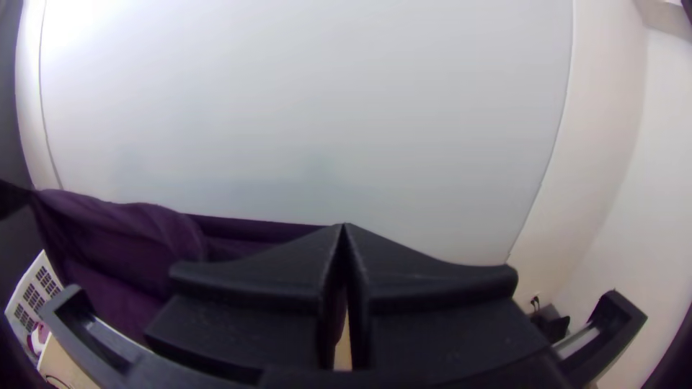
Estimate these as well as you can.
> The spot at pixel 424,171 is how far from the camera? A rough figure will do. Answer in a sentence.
It's 390 mm away.
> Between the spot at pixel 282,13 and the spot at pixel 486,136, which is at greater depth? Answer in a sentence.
The spot at pixel 486,136 is further.
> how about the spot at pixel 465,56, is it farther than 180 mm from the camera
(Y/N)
Y
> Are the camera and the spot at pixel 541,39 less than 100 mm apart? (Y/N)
N
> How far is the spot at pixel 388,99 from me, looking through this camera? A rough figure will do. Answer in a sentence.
The depth is 350 mm.
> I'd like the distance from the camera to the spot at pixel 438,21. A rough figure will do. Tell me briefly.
About 301 mm.
